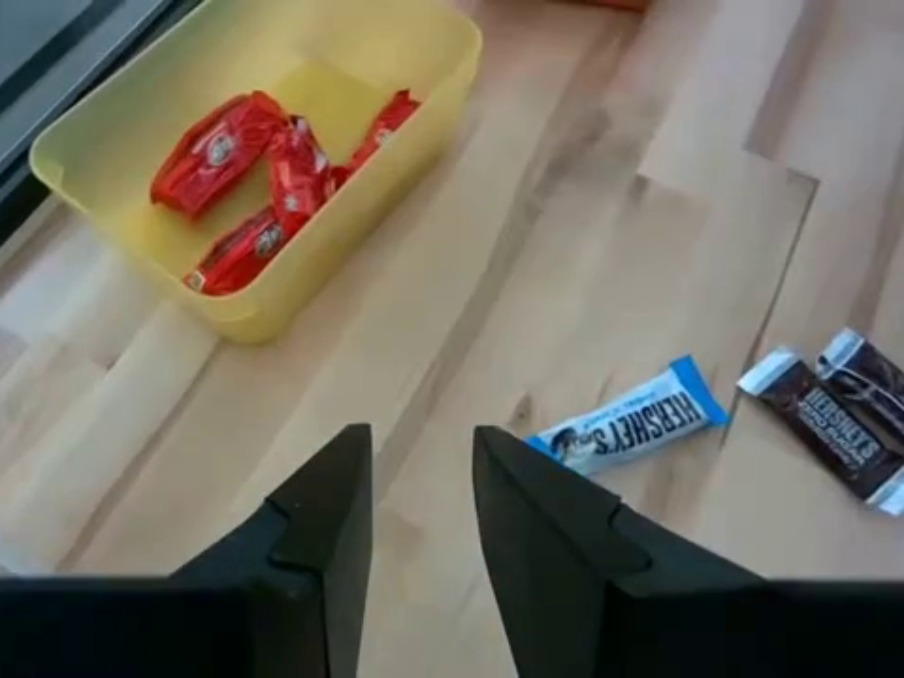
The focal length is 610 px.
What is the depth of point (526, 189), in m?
0.327
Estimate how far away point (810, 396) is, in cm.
26.9
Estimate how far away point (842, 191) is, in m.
0.321
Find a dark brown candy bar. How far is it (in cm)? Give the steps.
Location: (887, 479)
Edges: (816, 456), (851, 414)
Apparent size = sqrt((851 - 816)^2 + (456 - 414)^2) = 55 px
True size ≈ 2.4 cm
Depth = focal length * true size / apparent size = 610 * 2.4 / 55 = 26.6 cm
